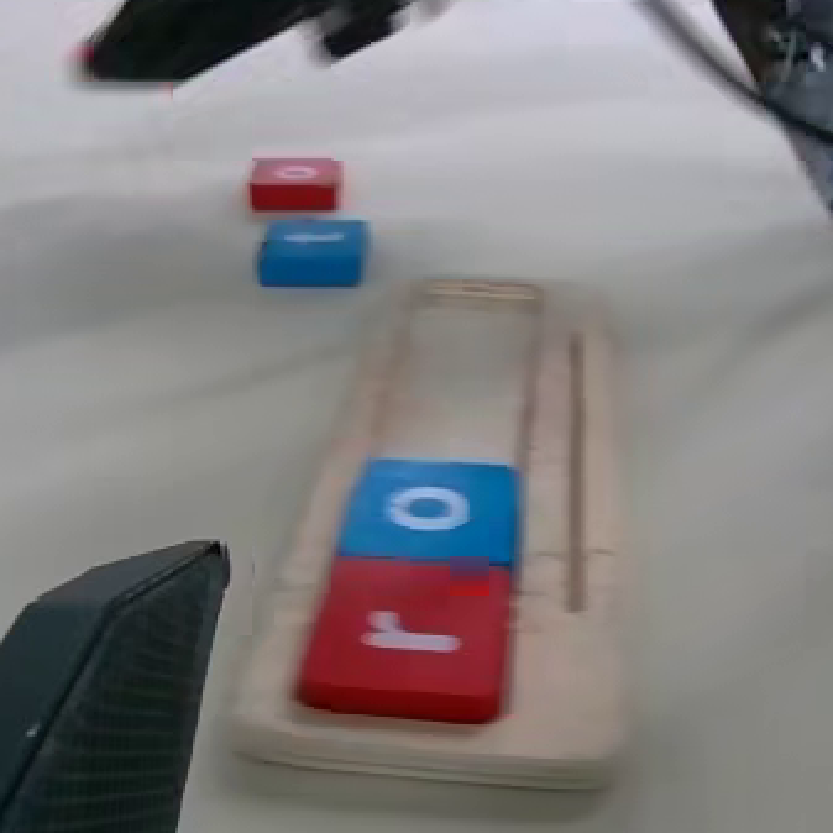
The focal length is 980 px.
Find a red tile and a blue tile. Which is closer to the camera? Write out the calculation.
Red tile: at (409, 638), depth: about 14.3 cm
Blue tile: at (305, 250), depth: about 26.6 cm
Comparison: 14.3 < 26.6
Closer to the camera: red tile
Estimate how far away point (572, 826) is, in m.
0.133
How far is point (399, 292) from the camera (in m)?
0.255
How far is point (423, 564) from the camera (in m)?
0.155
